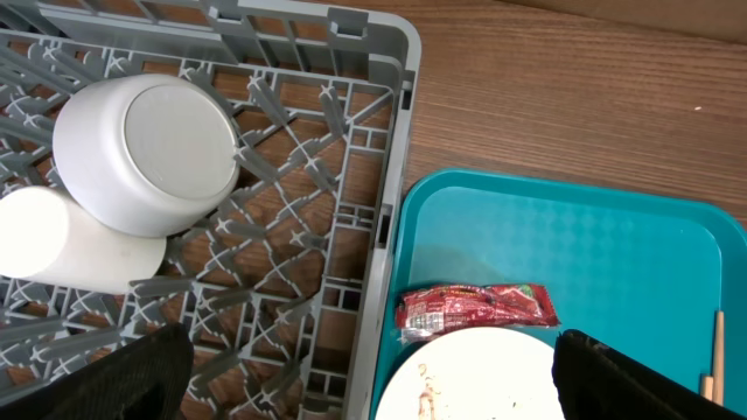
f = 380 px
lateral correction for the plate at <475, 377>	right
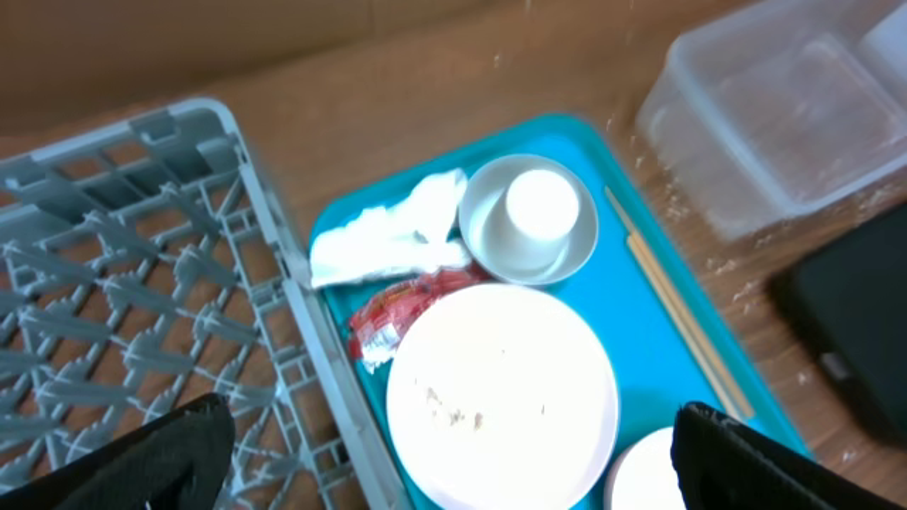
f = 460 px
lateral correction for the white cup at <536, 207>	right
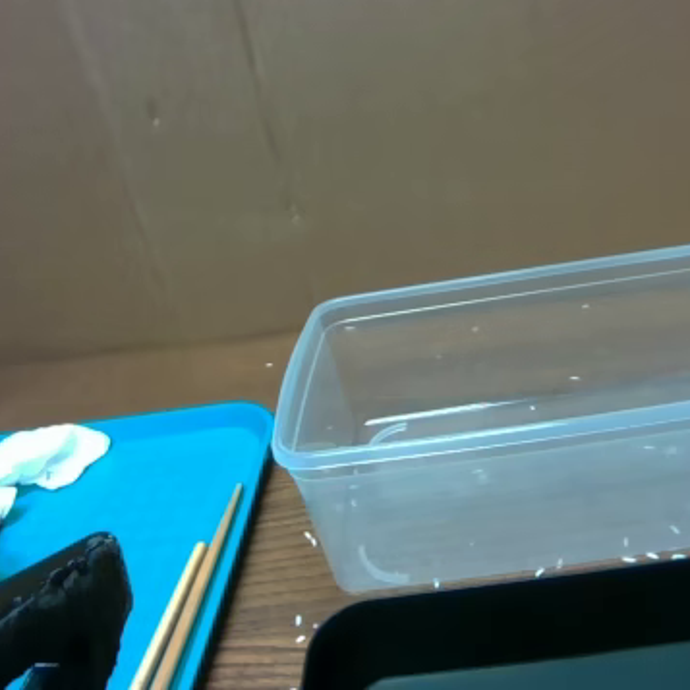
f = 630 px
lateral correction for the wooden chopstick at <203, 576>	left
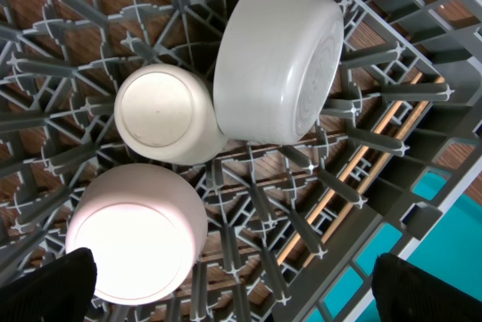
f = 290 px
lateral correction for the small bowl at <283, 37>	right
